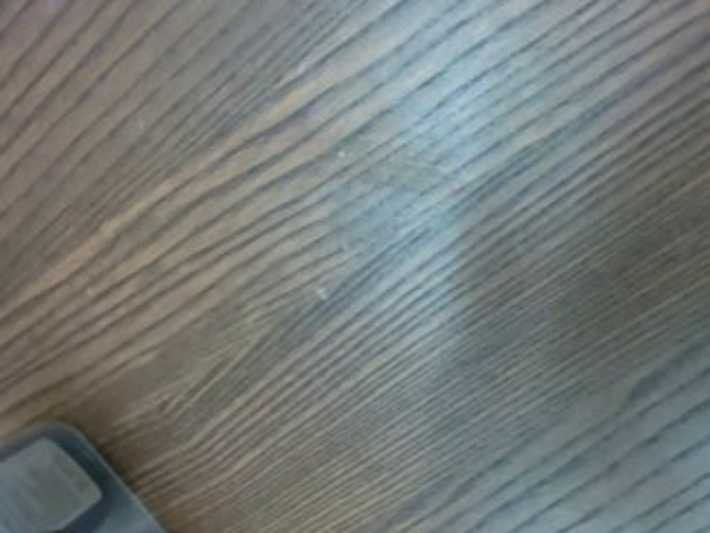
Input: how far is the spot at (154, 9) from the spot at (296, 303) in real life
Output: From the spot at (296, 303) to the spot at (154, 9) it is 12 centimetres.
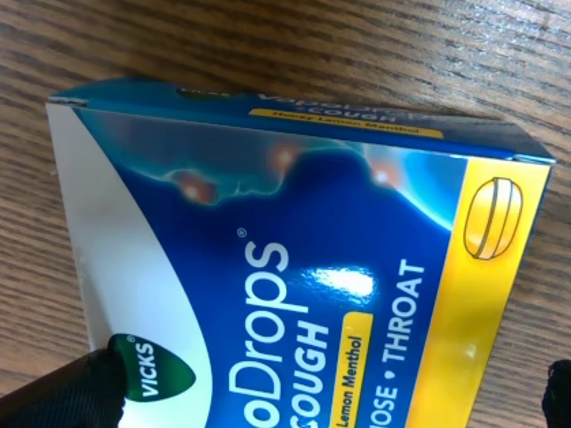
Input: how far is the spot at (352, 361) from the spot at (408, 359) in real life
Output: From the spot at (408, 359) to the spot at (352, 361) it is 1 centimetre.
